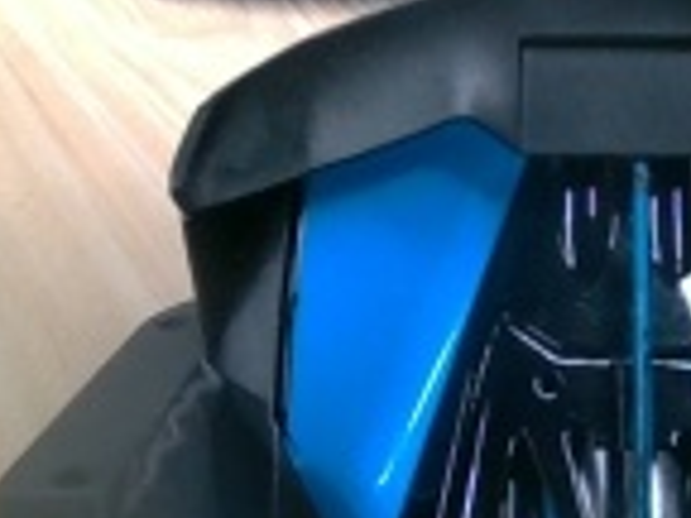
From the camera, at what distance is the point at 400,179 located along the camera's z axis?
0.262 feet

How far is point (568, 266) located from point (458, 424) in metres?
0.01

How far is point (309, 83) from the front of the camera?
8.2 centimetres

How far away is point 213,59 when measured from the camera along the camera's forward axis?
31.5 cm

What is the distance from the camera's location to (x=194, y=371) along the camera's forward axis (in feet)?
0.27

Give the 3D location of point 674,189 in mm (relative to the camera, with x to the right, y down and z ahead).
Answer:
(25, -5, 75)

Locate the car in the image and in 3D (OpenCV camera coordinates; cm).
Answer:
[635,438], at (2.2, 1.4, 7.6)

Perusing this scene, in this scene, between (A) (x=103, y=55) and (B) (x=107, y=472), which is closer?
(B) (x=107, y=472)

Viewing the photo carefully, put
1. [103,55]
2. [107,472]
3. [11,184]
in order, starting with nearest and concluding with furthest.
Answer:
[107,472] < [11,184] < [103,55]

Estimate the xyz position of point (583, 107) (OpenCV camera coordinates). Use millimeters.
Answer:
(18, -11, 76)

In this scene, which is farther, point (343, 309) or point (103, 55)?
point (103, 55)

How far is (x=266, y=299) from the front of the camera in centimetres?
8.1

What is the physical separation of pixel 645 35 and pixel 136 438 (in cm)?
4.6

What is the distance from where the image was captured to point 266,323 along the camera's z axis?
0.08 metres

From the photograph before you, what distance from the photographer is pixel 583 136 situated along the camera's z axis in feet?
0.25

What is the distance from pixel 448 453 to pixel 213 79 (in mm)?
244

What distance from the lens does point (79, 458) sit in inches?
2.83

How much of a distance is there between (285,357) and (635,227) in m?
0.03
